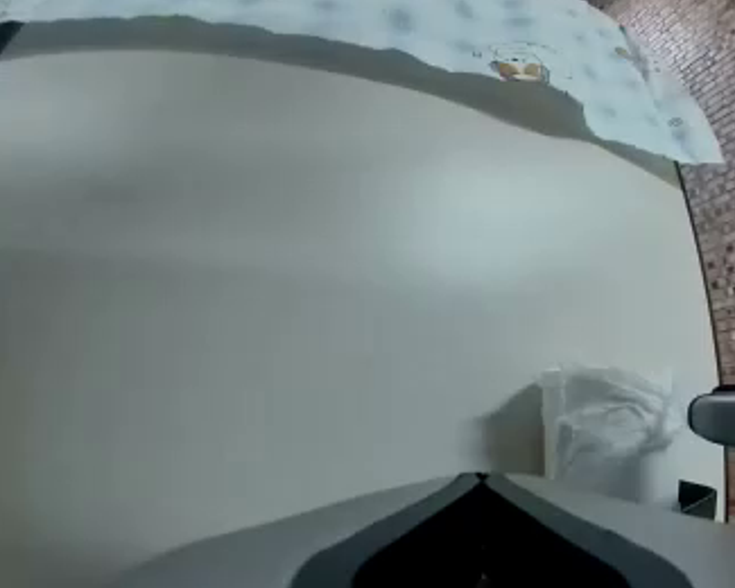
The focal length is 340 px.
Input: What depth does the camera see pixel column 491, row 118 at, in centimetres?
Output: 30.7 centimetres.
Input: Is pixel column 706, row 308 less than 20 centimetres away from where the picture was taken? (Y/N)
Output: N.
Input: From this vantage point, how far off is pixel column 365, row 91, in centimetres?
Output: 28.8 centimetres from the camera.
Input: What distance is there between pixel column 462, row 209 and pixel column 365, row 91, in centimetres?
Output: Estimated: 13.9 centimetres.
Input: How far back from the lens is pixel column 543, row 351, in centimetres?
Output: It's 24.5 centimetres away.
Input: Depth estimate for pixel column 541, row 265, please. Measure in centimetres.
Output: I'd estimate 26.8 centimetres.
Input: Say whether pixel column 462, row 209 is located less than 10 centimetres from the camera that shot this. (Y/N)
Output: N.
